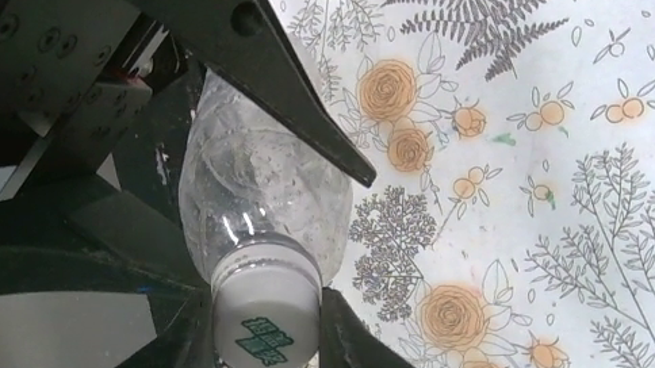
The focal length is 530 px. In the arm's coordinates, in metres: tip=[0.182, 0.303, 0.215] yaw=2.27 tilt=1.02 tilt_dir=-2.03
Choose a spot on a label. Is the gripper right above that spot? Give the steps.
Label: pixel (265, 341)
Where the gripper would land: (459, 271)
Gap right in the image ≈ 0.005 m, ignoring height (the point only appears left of the landing spot because of the viewpoint)
Gap up in the image ≈ -0.009 m
Image right, in the arm's axes = (cos(yaw), sin(yaw)) = (cos(2.27), sin(2.27)) = (-0.644, 0.765)
Image up, in the arm's axes = (-sin(yaw), cos(yaw)) = (-0.765, -0.644)
Move = gap right × image right + gap up × image up = 0.005 × (-0.644, 0.765) + (-0.009) × (-0.765, -0.644) = (0.004, 0.010) m
Target = tip + move = (0.182, 0.303) + (0.004, 0.010) = (0.186, 0.313) m
Length of the move = √(0.004² + 0.010²) = 0.011 m
Lined up (within 0.02 m)? 0.011 < 0.02, so yes
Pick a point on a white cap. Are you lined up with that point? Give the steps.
White cap: pixel (265, 280)
Where the gripper would land: (459, 271)
Gap right in the image ≈ 0.007 m, ignoring height (the point only appears left of the landing spot because of the viewpoint)
Gap up in the image ≈ 0.006 m
Image right, in the arm's axes = (cos(yaw), sin(yaw)) = (cos(2.27), sin(2.27)) = (-0.644, 0.765)
Image up, in the arm's axes = (-sin(yaw), cos(yaw)) = (-0.765, -0.644)
Move = gap right × image right + gap up × image up = 0.007 × (-0.644, 0.765) + 0.006 × (-0.765, -0.644) = (-0.009, 0.001) m
Target = tip + move = (0.182, 0.303) + (-0.009, 0.001) = (0.173, 0.304) m
Length of the move = √((-0.009)² + 0.001²) = 0.009 m
Lined up (within 0.02 m)? 0.009 < 0.02, so yes
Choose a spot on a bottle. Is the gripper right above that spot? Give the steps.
Bottle: pixel (265, 206)
Where the gripper would land: (459, 271)
Gap right in the image ≈ -0.007 m
Gap up in the image ≈ 0.026 m
Image right, in the arm's axes = (cos(yaw), sin(yaw)) = (cos(2.27), sin(2.27)) = (-0.644, 0.765)
Image up, in the arm's axes = (-sin(yaw), cos(yaw)) = (-0.765, -0.644)
Move = gap right × image right + gap up × image up = -0.007 × (-0.644, 0.765) + 0.026 × (-0.765, -0.644) = (-0.015, -0.022) m
Target = tip + move = (0.182, 0.303) + (-0.015, -0.022) = (0.167, 0.281) m
Length of the move = √((-0.015)² + (-0.022)²) = 0.027 m
Lined up (within 0.02 m)? 0.027 ≥ 0.02, so no
